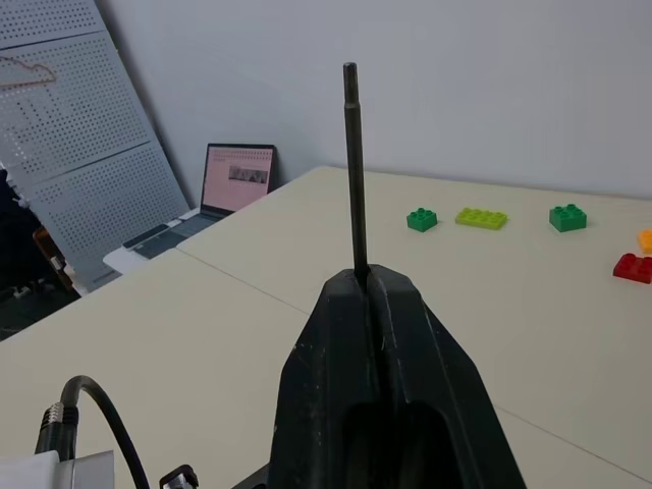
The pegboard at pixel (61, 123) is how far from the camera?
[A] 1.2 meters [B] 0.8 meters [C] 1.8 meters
[A]
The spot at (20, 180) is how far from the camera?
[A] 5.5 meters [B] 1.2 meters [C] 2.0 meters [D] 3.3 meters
[B]
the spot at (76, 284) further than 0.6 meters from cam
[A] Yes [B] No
[A]
